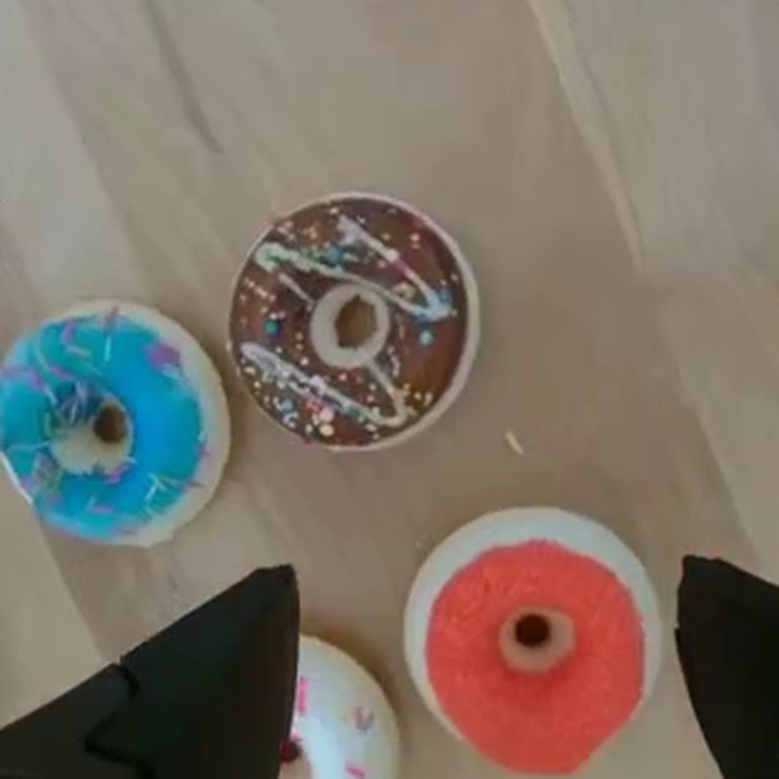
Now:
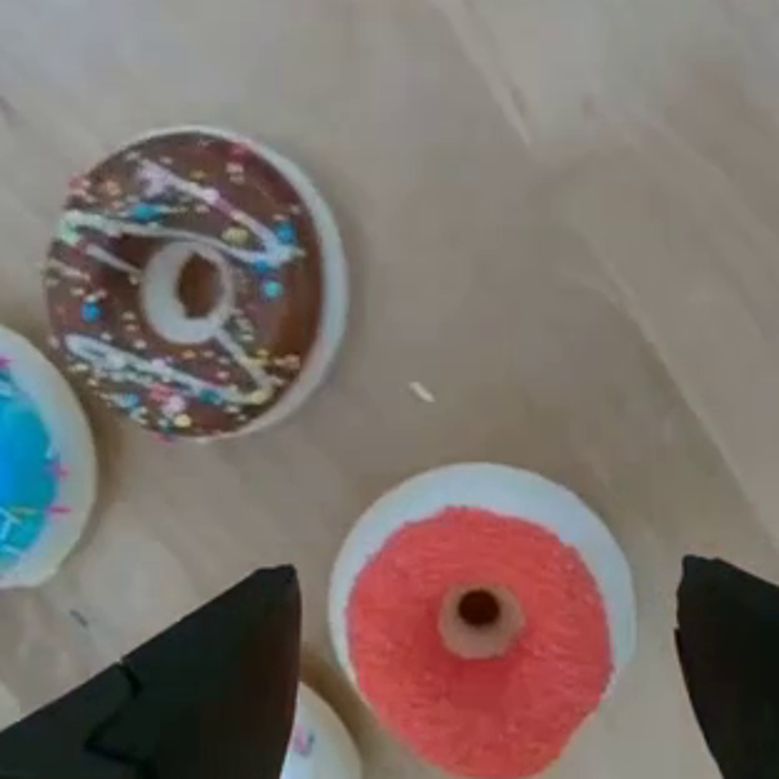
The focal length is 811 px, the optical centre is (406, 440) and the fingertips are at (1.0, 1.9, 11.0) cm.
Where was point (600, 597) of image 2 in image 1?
[641, 633]
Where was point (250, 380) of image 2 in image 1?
[391, 407]
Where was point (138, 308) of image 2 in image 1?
[306, 331]
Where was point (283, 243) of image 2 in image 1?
[442, 303]
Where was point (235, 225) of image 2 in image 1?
[407, 282]
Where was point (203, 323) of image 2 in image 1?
[354, 352]
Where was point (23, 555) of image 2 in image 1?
[157, 517]
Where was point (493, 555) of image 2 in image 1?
[561, 585]
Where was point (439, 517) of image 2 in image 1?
[524, 546]
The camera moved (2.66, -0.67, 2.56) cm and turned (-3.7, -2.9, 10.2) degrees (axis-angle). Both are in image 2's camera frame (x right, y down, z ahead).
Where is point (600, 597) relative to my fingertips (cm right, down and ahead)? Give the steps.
In image 1: (641, 633)
Lens distortion: small
Corrected for the turn = (641, 633) rotated by (3.7, 2.9, -10.2) degrees = (709, 533)
Disparity in x = 709 - 600 = 109 px
Pixels from centre = 709 - 406 = 303 px
Depth = (focal length × move right - pixels from centre × move ahead) / disparity = (811 × 2.66 - 303 × 2.56) / 109 = (2157.26 - 775.68) / 109 = 1381.58 / 109 = 12.7 cm
Right of the camera = (x - centre x) × depth / focal length = (600 - 406) × 12.7 / 811 = 3.0 cm
Down from the camera = (y - centre y) × depth / focal length = (597 - 440) × 12.7 / 811 = 2.5 cm
Offset = (right, down, depth) - fingertips = (3.0, 2.5, 12.7) - (1.0, 1.9, 11.0) = (2.0, 0.6, 1.7) cm
Between the fingers? maybe
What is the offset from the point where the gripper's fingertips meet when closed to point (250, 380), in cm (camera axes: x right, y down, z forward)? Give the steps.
In image 1: (391, 407)
Lens distortion: small
Corrected for the turn = (391, 407) rotated by (3.7, 2.9, -10.2) degrees = (422, 354)
Disparity in x = 422 - 250 = 172 px
Pixels from centre = 422 - 406 = 16 px
Depth = (focal length × move right - pixels from centre × move ahead) / disparity = (811 × 2.66 - 16 × 2.56) / 172 = (2157.26 - 40.96) / 172 = 2116.3 / 172 = 12.3 cm
Right of the camera = (x - centre x) × depth / focal length = (250 - 406) × 12.3 / 811 = -2.4 cm
Down from the camera = (y - centre y) × depth / focal length = (380 - 440) × 12.3 / 811 = -0.9 cm
Offset = (right, down, depth) - fingertips = (-2.4, -0.9, 12.3) - (1.0, 1.9, 11.0) = (-3.4, -2.8, 1.3) cm
Between the fingers? no
